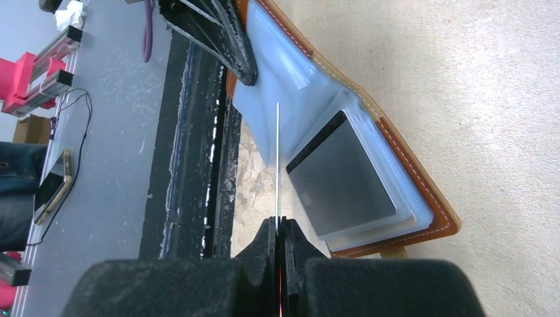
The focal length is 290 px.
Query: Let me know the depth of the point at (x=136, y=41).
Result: 45.9 centimetres
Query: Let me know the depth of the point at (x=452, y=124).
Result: 17.2 centimetres
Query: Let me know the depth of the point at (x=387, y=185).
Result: 12.3 centimetres
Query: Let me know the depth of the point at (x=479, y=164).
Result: 16.0 centimetres
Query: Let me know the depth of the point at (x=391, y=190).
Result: 12.2 centimetres
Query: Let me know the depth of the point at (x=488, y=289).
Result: 14.8 centimetres
